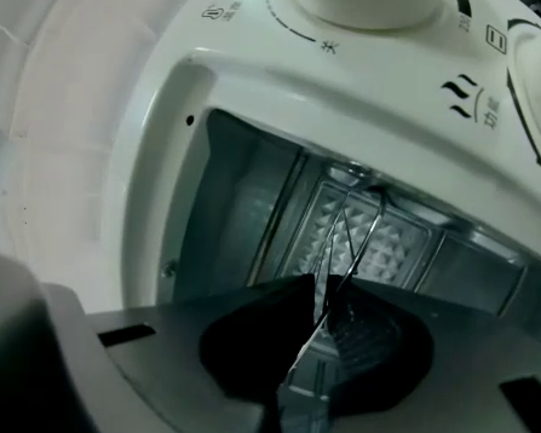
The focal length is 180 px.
Question: Depth estimate for point (299,257), please. I need it in millimetres.
Answer: 304

Question: Depth estimate for point (326,340), please. I need it in millimetres.
Answer: 309

Question: Depth estimate for point (441,278), please. I need it in millimetres.
Answer: 193

